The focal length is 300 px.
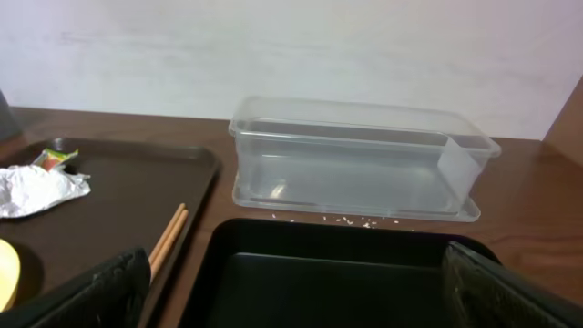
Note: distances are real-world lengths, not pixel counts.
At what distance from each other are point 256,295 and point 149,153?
31.5 cm

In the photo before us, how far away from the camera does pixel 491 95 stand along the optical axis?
58.2cm

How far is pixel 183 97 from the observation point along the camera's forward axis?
1.971 ft

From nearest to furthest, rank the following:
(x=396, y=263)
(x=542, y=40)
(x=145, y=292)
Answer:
(x=145, y=292) → (x=396, y=263) → (x=542, y=40)

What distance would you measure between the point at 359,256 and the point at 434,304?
79mm

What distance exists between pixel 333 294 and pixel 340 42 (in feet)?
1.429

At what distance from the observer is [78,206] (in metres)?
0.361

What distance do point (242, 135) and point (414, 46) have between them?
39.5 cm

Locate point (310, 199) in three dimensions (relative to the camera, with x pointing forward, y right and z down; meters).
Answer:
(0.397, 0.029, 0.049)

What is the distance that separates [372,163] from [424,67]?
27.6 cm

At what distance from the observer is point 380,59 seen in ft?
1.814

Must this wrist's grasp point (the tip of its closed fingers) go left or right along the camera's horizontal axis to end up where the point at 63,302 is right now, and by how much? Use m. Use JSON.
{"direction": "left", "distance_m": 0.048}

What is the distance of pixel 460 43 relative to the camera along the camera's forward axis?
53.3 cm

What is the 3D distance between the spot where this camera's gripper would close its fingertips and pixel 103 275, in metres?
0.052

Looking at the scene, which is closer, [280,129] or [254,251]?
[254,251]

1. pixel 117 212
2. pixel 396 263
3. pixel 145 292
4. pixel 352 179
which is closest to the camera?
pixel 145 292

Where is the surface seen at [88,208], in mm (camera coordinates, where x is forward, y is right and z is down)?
(358, -245, 56)

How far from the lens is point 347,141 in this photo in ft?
1.089

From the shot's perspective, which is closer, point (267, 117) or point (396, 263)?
point (396, 263)

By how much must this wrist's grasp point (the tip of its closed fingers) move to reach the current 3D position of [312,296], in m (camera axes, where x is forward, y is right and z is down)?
(0.179, 0.023, 0.089)

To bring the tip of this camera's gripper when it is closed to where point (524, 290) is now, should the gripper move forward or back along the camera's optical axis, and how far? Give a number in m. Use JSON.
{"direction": "back", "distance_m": 0.032}

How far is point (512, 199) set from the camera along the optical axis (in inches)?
16.98

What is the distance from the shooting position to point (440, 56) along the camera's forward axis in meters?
0.547

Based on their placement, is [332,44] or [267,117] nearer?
[267,117]

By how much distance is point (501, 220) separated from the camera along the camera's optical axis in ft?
1.273

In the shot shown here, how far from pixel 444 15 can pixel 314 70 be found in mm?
242

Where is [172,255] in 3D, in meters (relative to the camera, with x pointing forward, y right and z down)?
(0.300, -0.118, 0.094)
